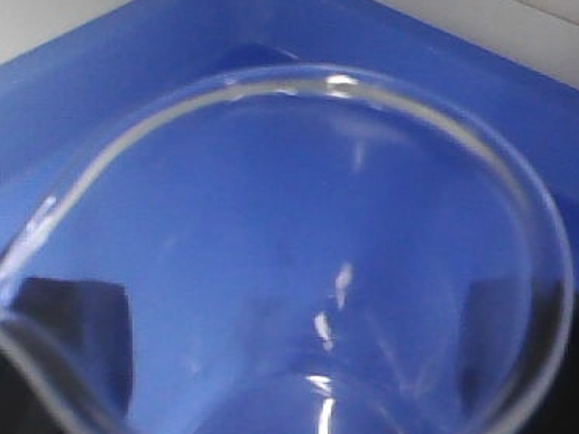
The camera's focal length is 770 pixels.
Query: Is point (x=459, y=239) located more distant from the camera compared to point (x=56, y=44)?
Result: No
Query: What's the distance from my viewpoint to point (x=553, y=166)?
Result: 27.3 cm
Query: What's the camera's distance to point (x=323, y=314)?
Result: 12.9 cm
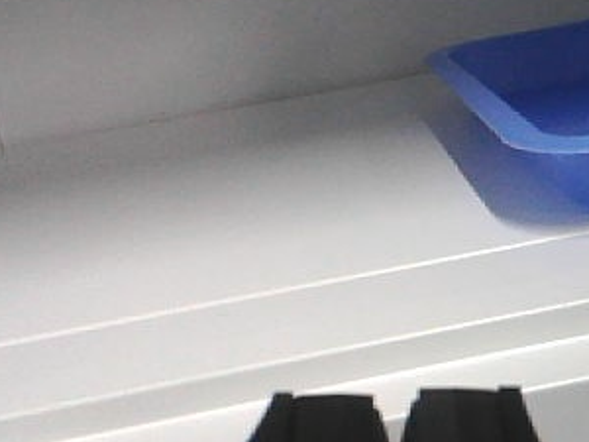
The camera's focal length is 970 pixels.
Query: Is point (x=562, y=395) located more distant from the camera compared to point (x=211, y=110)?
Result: No
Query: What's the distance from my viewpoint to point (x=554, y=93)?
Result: 50.3 cm
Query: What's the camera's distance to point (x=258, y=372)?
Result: 26.4 cm
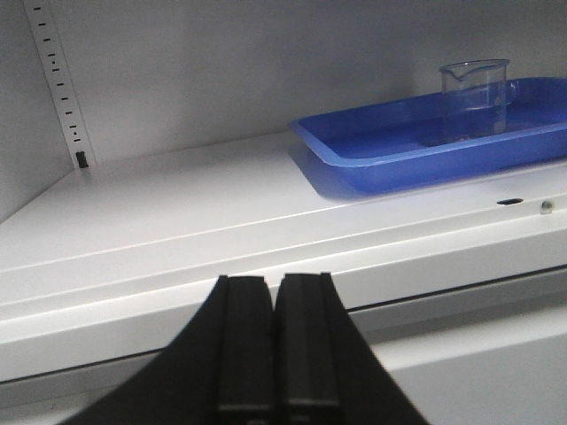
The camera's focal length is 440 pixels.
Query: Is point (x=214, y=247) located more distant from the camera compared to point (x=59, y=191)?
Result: No
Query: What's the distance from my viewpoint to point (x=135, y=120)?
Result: 62.5 cm
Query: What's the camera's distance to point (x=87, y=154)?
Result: 62.8 cm
